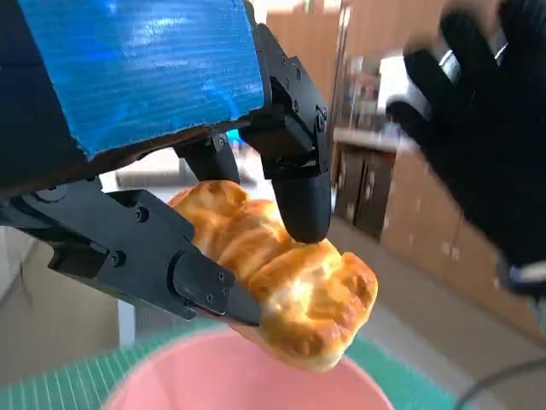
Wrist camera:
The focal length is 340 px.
* **the pink bowl near column 197, row 379 z distance from camera:** 11 inches
* **the spot at column 279, row 371 z-depth:** 11 inches
* **distance camera to the spot at column 248, row 359:** 11 inches
* **the spot at column 205, row 339 depth estimate:** 11 inches
* **real distance the spot at column 21, row 385 to the spot at column 248, row 359:** 10 inches
* **distance between the spot at column 300, row 394 and the spot at column 161, row 365:** 5 inches
